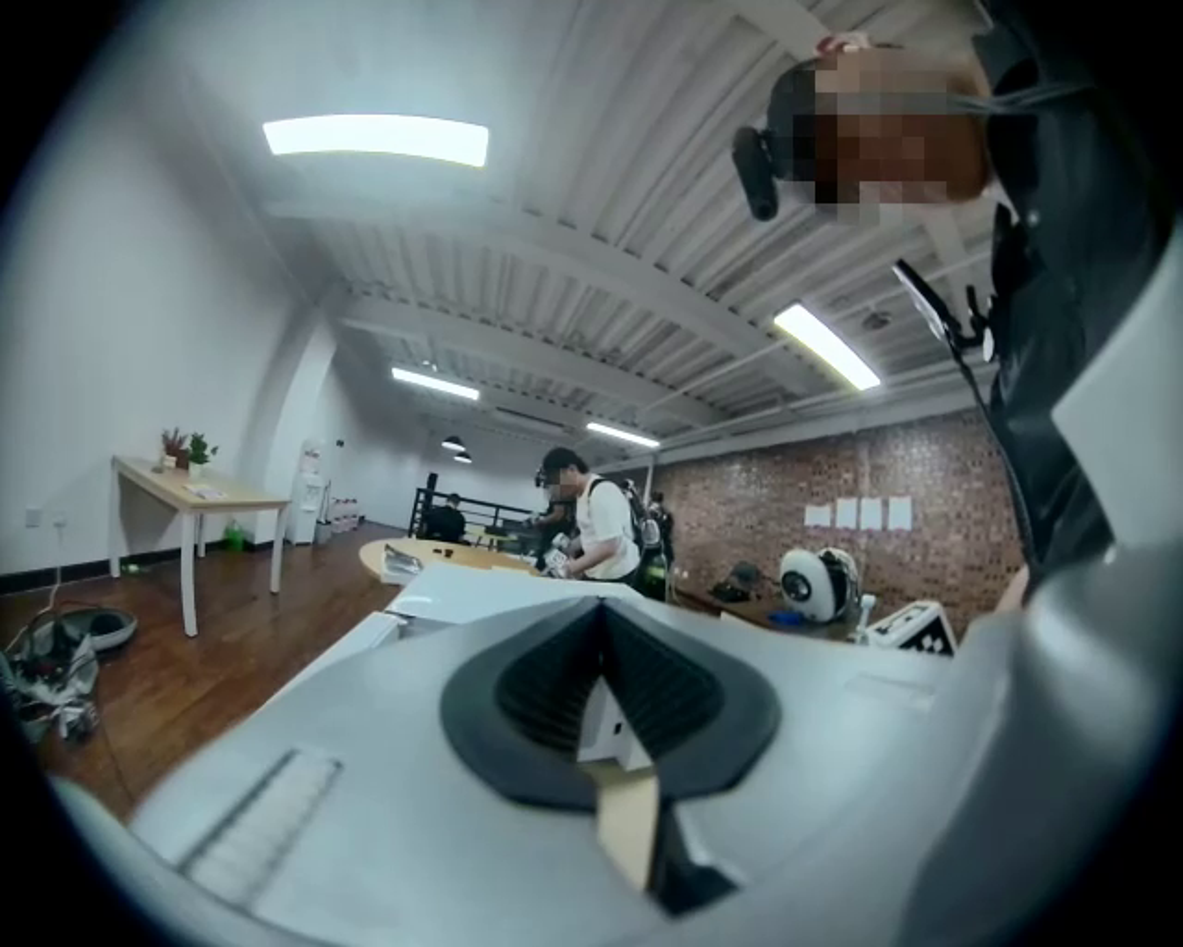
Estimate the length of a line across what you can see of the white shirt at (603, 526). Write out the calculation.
True span ~ 25.7 cm
Opposite edges: (580, 531), (631, 522)
Apparent span = sqrt((631 - 580)**2 + (531 - 522)**2) = 52 px
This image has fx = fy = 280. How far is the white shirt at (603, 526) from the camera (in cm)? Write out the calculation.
Distance from the camera = focal length * true span / apparent span = 280 * 25.7 / 52 = 138.4 cm
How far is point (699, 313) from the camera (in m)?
1.855
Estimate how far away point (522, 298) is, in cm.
233.1
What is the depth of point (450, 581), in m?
0.424
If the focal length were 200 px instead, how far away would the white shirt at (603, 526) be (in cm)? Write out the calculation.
Distance from the camera = focal length * true span / apparent span = 200 * 25.7 / 52 = 98.8 cm
